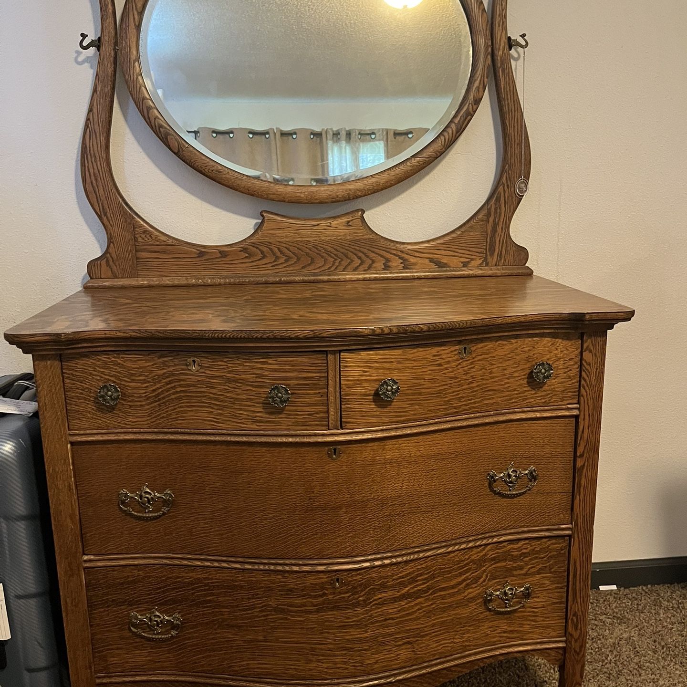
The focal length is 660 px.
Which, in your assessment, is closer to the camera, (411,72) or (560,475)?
(560,475)

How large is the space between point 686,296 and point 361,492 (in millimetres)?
1251

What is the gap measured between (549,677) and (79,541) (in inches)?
49.3

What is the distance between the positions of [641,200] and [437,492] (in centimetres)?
109

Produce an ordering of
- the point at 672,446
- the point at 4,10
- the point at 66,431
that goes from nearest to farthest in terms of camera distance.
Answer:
the point at 66,431
the point at 4,10
the point at 672,446

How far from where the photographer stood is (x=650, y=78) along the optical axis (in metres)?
1.76

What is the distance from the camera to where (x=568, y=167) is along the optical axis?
1784 mm

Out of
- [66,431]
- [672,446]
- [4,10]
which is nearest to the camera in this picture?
[66,431]

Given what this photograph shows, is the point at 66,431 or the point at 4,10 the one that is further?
the point at 4,10

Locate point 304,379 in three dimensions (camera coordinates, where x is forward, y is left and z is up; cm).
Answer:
(120, 7, -7)

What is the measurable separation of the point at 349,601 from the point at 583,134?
1333mm

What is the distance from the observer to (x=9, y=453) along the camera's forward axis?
4.28ft

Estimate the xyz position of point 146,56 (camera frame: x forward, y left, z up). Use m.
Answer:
(1.56, 0.47, 0.68)

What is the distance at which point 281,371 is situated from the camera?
1.20 metres

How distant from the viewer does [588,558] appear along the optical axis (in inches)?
55.7

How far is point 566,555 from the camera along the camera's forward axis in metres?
1.41

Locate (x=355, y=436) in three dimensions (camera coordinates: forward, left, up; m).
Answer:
(1.23, -0.02, -0.17)

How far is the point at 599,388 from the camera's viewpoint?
1.33 m

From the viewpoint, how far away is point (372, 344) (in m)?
1.20

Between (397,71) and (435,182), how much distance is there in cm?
29

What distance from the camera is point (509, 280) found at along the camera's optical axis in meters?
1.69

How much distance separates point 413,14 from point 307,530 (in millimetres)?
1237

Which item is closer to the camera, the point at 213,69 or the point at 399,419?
the point at 399,419
